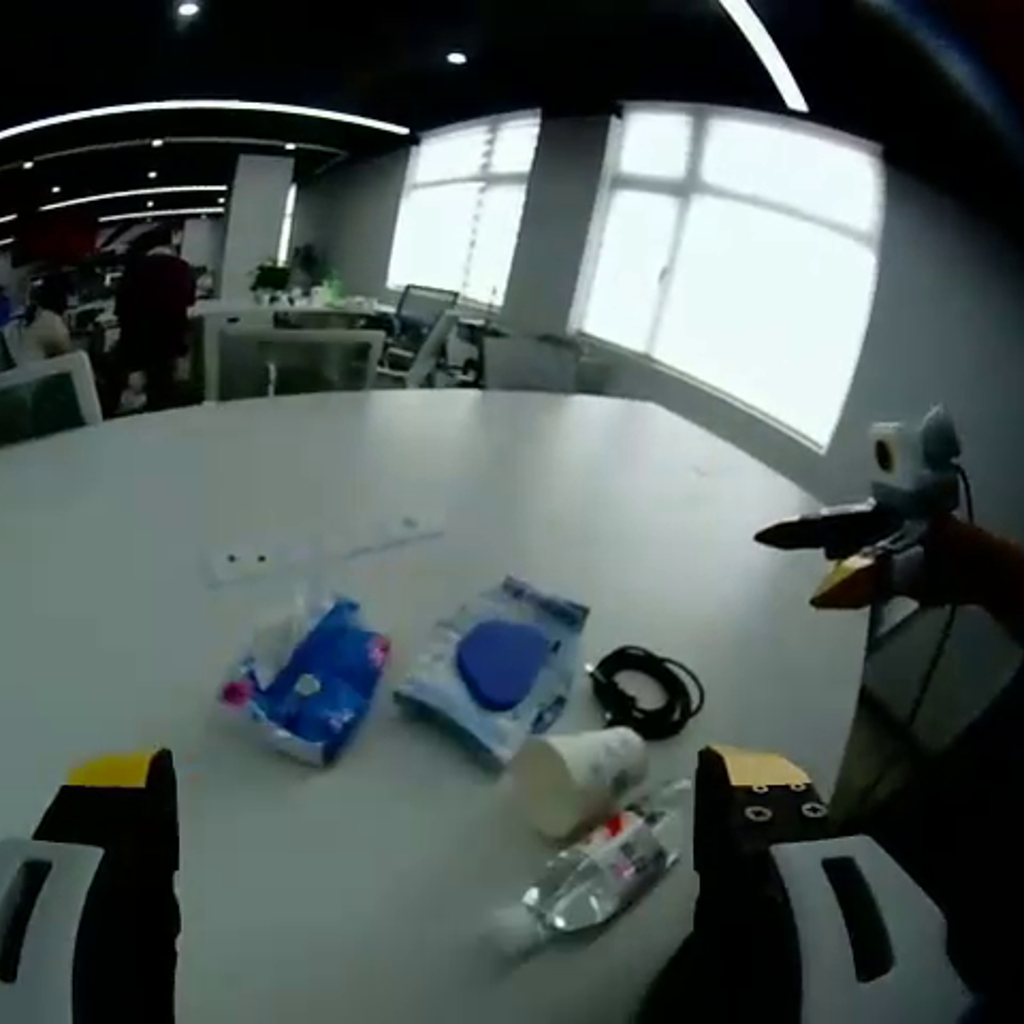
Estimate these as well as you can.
**Question:** Suppose a laser rangefinder on the camera measures both. Which reflection returns sooner, the bottle located at (598, 875) or the blue tissue pack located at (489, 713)?
**Answer:** The bottle.

**Question:** For the sentence 'the blue tissue pack is ___ than the white paper cup', which word would give a correct statement, bigger or smaller?
**Answer:** Bigger.

